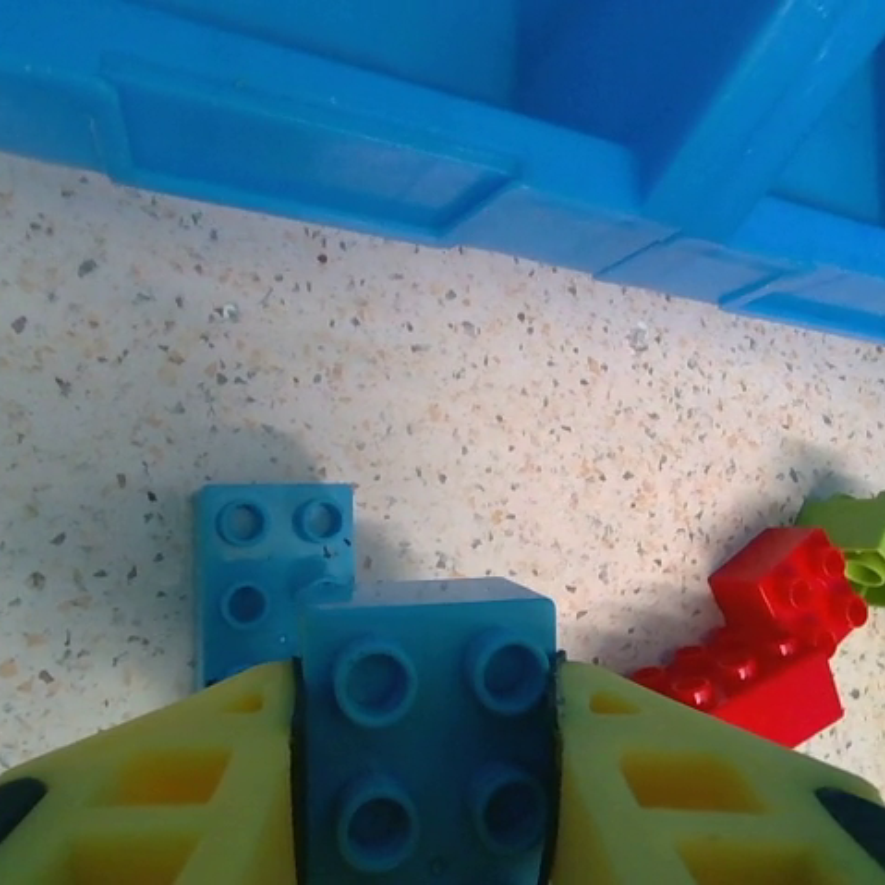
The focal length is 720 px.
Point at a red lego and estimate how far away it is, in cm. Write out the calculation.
Location: (782, 582)
Edges: (749, 633), (842, 554)
Span in the image = sqrt((842 - 749)**2 + (633 - 554)**2) = 122 px
Actual span ~ 3.7 cm
Distance from the camera = focal length * actual span / span in the image = 720 * 3.7 / 122 = 21.8 cm
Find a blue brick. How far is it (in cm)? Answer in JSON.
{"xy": [429, 701], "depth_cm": 8.3}
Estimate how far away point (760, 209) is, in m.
0.166
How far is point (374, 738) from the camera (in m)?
0.081
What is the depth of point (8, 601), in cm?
14.4
